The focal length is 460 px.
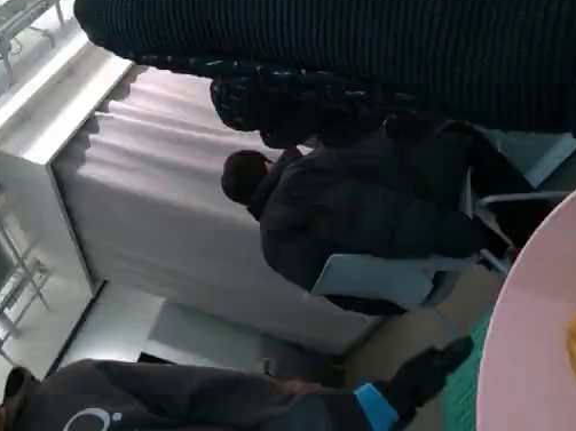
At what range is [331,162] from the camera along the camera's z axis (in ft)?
3.859

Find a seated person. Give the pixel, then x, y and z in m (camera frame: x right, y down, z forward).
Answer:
[367, 215], at (0.187, -0.001, 1.094)

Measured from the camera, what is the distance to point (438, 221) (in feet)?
3.549

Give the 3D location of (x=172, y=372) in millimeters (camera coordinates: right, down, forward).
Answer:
(-206, 279, 833)

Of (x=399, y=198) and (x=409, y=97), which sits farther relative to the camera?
(x=399, y=198)

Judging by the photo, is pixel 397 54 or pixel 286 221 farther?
pixel 286 221

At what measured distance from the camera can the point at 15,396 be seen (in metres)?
0.764

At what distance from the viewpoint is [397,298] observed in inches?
51.88

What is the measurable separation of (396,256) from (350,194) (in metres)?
0.186

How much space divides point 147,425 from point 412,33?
80.1 centimetres

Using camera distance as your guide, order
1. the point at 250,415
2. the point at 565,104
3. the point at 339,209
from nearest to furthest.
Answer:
the point at 565,104 < the point at 250,415 < the point at 339,209

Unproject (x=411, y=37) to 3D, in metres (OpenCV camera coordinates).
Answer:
(0.018, -0.026, 0.066)

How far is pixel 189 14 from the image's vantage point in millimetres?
78

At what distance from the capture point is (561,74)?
0.060 metres

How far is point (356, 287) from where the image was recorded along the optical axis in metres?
1.248

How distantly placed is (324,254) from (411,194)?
265 mm

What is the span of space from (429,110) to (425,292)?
4.331ft

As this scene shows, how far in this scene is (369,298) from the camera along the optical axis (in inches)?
52.11
